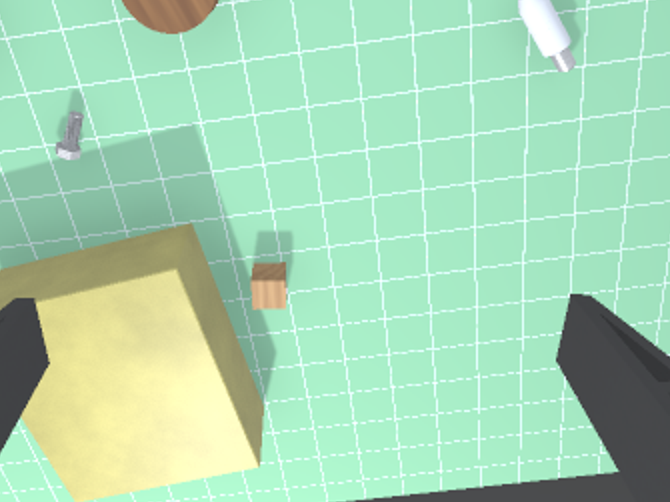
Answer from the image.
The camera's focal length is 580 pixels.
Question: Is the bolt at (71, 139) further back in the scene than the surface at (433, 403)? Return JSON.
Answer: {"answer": false}

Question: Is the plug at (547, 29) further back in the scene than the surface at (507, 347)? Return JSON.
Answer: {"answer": false}

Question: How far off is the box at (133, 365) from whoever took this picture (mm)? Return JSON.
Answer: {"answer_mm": 343}

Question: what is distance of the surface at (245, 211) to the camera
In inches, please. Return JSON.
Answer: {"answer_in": 14.0}

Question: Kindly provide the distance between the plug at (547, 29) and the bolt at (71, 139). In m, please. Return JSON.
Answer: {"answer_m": 0.264}

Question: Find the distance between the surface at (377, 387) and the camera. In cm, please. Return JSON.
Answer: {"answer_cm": 43.5}

